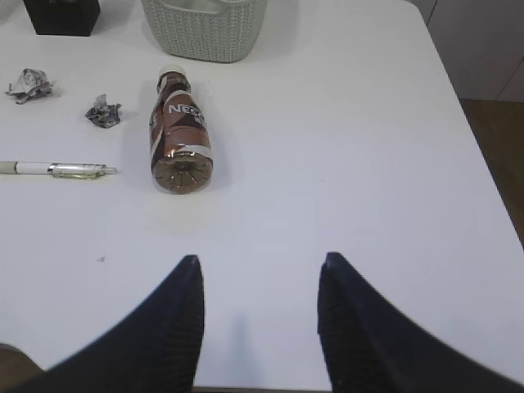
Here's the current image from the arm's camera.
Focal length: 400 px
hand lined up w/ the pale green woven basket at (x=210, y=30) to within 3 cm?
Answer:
No
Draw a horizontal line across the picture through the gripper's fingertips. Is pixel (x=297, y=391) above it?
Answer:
No
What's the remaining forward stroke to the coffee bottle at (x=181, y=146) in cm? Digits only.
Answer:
24.6
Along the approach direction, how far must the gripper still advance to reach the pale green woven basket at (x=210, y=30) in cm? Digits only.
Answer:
42.3
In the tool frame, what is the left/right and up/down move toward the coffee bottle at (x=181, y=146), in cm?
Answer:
left: 6.6; down: 4.9
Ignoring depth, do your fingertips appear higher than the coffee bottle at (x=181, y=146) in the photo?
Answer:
No
